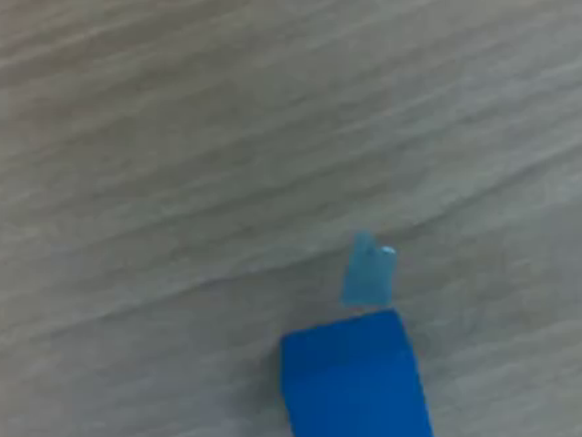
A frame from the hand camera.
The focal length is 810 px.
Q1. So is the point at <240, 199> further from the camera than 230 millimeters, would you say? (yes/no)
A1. No.

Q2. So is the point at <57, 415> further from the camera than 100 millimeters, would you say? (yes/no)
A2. Yes.

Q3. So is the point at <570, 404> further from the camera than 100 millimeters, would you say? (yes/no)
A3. Yes.

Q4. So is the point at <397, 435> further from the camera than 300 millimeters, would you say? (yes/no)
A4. No.

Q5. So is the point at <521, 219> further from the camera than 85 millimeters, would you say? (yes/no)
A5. Yes.

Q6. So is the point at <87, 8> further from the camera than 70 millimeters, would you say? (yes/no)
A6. Yes.

